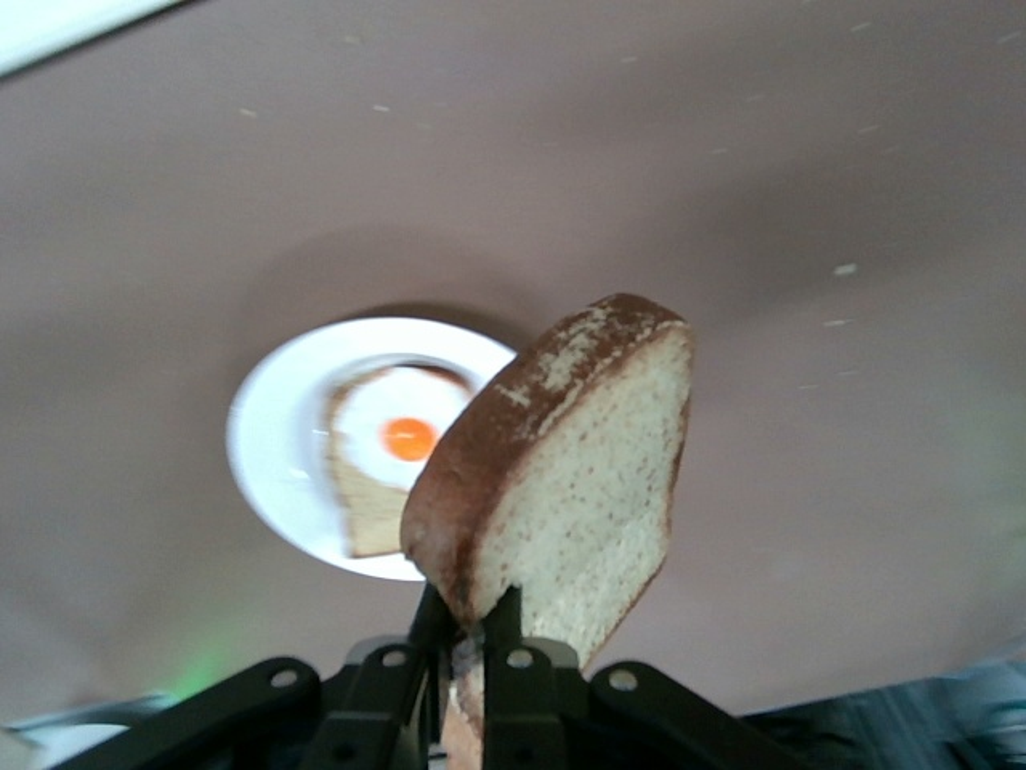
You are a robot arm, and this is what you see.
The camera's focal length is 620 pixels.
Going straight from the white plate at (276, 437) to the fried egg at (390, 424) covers three inches.
